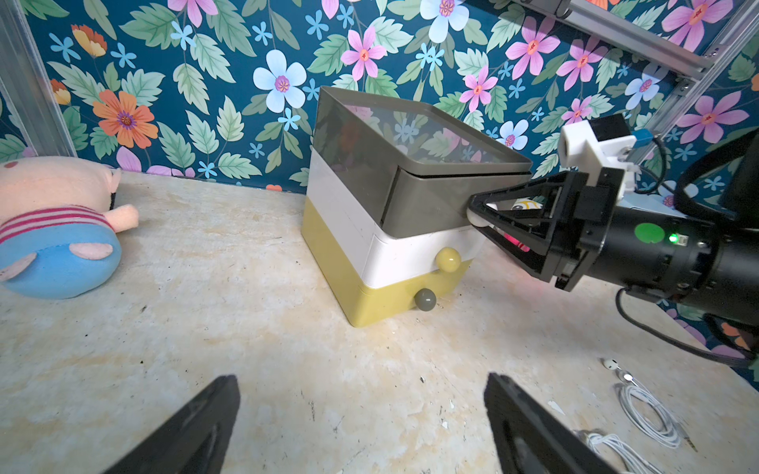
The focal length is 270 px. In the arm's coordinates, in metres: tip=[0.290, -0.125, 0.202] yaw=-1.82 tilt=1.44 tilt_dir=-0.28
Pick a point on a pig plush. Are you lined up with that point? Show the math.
Pig plush: pixel (61, 224)
Going straight down, the gripper lands: below the picture
Offset right in the picture ≈ -0.279 m
Offset up in the picture ≈ 0.169 m
Picture right, in the arm's axes = (cos(yaw), sin(yaw)) = (cos(-1.82), sin(-1.82)) = (-0.247, -0.969)
Picture up, in the arm's axes = (-sin(yaw), cos(yaw)) = (0.969, -0.247)
Move = offset right × picture right + offset up × picture up = -0.279 × (-0.247, -0.969) + 0.169 × (0.969, -0.247) = (0.233, 0.229) m
Goal = tip + move = (0.290, -0.125) + (0.233, 0.229) = (0.523, 0.104) m
Distance to move = √(0.233² + 0.229²) = 0.327 m
Lined up (within 0.02 m)? 0.327 ≥ 0.02, so no
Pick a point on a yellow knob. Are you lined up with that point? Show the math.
Yellow knob: pixel (446, 259)
Going straight down, the gripper lands: below the picture
Offset right in the picture ≈ 0.115 m
Offset up in the picture ≈ 0.192 m
Picture right, in the arm's axes = (cos(yaw), sin(yaw)) = (cos(-1.82), sin(-1.82)) = (-0.247, -0.969)
Picture up, in the arm's axes = (-sin(yaw), cos(yaw)) = (0.969, -0.247)
Move = offset right × picture right + offset up × picture up = 0.115 × (-0.247, -0.969) + 0.192 × (0.969, -0.247) = (0.158, -0.159) m
Goal = tip + move = (0.290, -0.125) + (0.158, -0.159) = (0.448, -0.284) m
Distance to move = √(0.158² + (-0.159)²) = 0.224 m
Lined up (within 0.02 m)? 0.224 ≥ 0.02, so no
